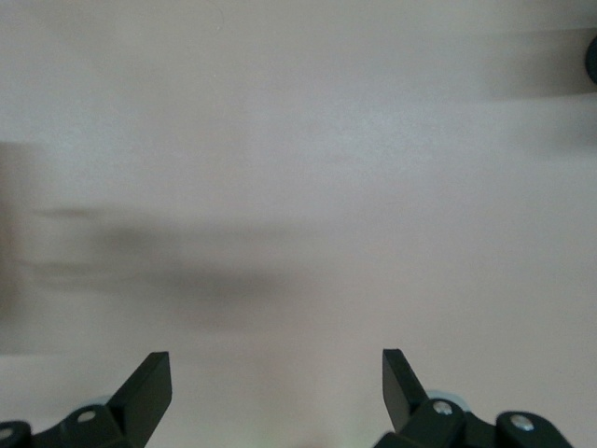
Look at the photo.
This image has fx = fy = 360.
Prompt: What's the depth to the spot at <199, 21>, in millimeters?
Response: 578 millimeters

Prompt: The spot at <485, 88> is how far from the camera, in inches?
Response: 22.7 inches

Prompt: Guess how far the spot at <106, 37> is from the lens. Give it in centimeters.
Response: 58.6 centimeters

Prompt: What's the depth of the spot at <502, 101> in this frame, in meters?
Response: 0.579 meters

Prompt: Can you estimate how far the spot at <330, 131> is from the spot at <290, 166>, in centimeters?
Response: 8.8 centimeters

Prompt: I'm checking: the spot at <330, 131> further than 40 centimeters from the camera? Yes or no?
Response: yes

